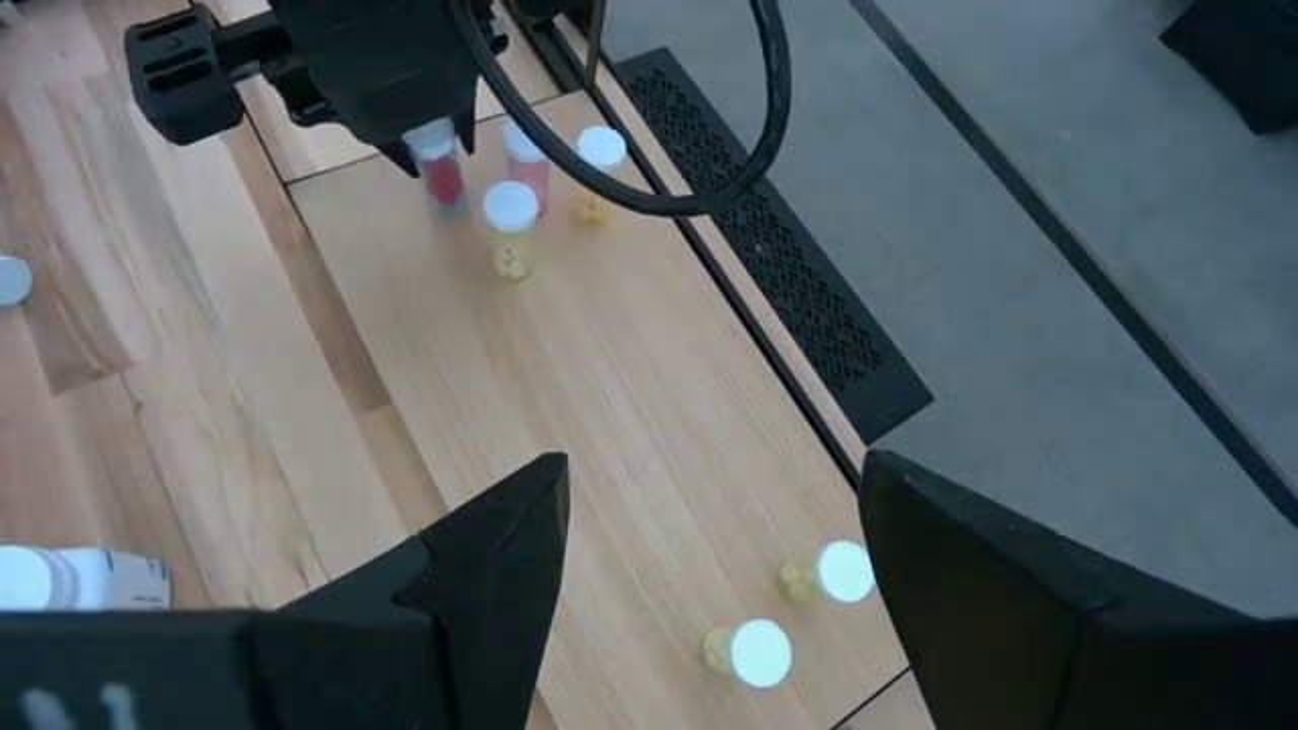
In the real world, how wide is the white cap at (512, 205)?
1.1 in
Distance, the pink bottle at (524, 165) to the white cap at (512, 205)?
1.4 in
